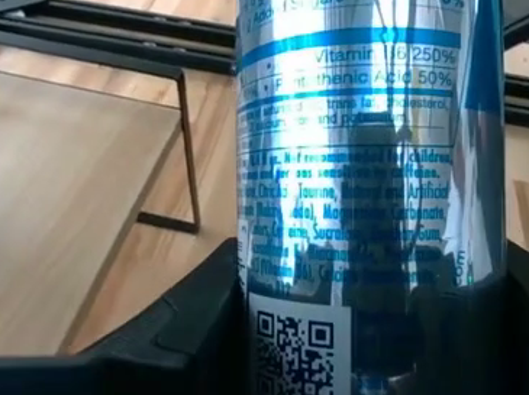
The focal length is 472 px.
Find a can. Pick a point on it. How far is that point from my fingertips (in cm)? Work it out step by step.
Where the fingertips would meet: at (346, 264), depth ≈ 11.0 cm
Can: at (366, 178), depth ≈ 7.2 cm
Forward = object depth - fingertip depth = 7.2 - 11.0 = -3.8 cm
Right of the fingertips ≈ 0.0 cm
Down from the fingertips ≈ -2.0 cm
Straight-line distance = sqrt(forward^2 + right^2 + down^2) = sqrt((-3.8)^2 + 0.0^2 + (-2.0)^2) = 4.3 cm
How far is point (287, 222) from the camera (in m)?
0.08
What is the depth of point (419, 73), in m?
0.07
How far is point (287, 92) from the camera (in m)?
0.08
